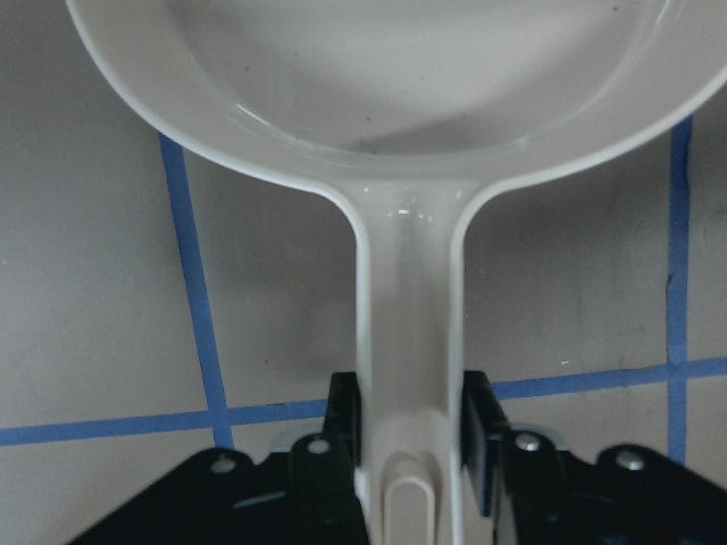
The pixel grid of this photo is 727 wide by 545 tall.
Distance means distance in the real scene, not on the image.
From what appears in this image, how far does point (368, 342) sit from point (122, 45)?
0.12m

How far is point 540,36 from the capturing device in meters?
0.20

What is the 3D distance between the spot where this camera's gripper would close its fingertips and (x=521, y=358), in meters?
0.13

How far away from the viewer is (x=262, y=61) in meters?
0.20

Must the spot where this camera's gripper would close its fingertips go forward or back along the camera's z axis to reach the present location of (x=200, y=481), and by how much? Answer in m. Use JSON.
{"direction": "back", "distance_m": 0.062}

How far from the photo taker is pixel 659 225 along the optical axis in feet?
0.84

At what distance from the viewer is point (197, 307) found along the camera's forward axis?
0.854ft

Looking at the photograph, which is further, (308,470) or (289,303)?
(289,303)

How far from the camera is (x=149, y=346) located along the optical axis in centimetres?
26.4

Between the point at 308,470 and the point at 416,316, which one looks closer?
the point at 308,470

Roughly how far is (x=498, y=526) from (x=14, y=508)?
28.5 cm

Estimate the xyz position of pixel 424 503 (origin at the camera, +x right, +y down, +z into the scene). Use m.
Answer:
(0.015, 0.068, 0.154)

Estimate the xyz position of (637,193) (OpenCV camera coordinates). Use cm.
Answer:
(12.6, -3.7, 25.2)

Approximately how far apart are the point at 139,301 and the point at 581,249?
216 mm

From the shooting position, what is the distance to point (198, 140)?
0.504ft

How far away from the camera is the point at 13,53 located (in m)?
0.23

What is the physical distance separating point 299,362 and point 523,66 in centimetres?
16.9

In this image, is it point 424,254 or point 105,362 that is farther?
point 105,362

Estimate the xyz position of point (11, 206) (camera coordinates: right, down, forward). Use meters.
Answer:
(-0.169, -0.030, 0.248)

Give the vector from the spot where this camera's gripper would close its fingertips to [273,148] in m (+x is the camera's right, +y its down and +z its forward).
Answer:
(-0.047, -0.082, 0.029)

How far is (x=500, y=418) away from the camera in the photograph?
12.6 centimetres

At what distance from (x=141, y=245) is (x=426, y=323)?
0.16 m

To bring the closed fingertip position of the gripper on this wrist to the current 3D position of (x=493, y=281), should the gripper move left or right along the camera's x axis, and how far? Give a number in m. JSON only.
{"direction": "right", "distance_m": 0.048}

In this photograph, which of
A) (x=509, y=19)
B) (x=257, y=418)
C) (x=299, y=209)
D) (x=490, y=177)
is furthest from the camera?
(x=257, y=418)

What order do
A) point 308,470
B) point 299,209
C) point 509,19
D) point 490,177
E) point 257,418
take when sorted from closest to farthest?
point 308,470, point 490,177, point 509,19, point 299,209, point 257,418

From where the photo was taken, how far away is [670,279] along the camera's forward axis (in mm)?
262

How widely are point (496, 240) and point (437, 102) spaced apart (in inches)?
3.13
